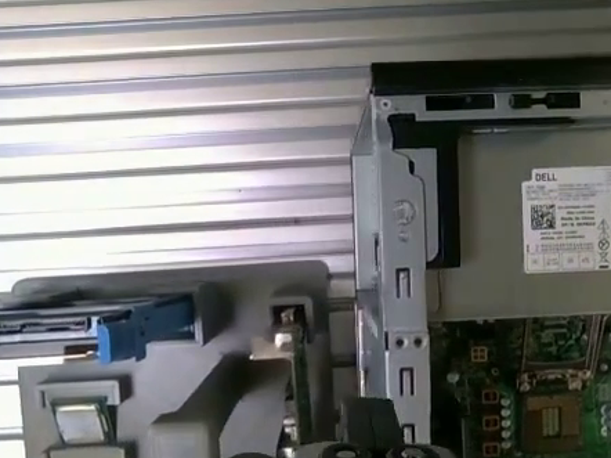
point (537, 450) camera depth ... 35.6 cm.
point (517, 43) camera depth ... 37.2 cm.
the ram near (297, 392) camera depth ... 29.5 cm.
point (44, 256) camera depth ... 38.4 cm.
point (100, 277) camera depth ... 38.1 cm.
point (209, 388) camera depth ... 29.5 cm.
